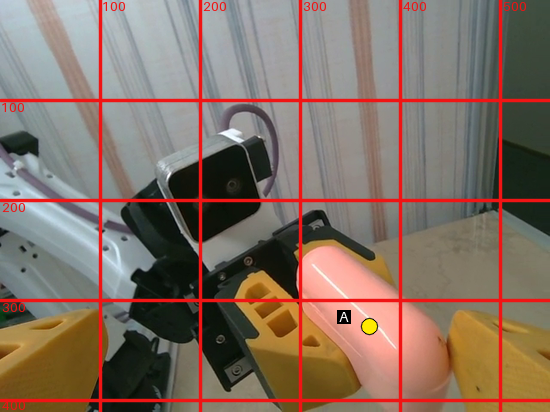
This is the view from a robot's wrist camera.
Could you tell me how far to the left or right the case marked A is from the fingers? Right: 2.9 centimeters
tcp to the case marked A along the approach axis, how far ~0.6 centimeters
